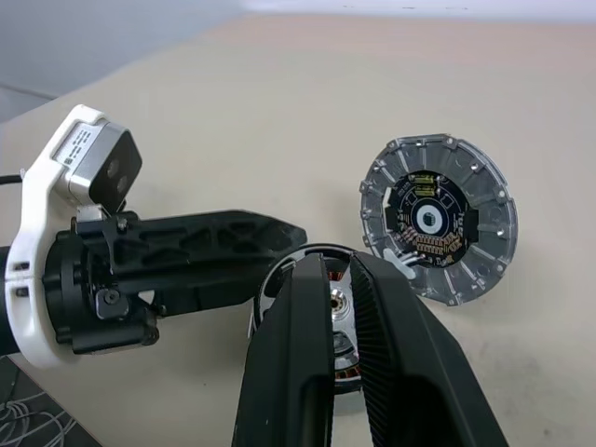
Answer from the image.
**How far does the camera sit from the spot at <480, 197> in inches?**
6.6 inches.

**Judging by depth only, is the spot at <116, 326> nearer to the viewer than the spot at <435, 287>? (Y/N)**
Y.

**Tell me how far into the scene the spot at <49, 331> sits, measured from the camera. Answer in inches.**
5.8 inches.

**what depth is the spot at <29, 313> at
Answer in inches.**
5.6 inches.

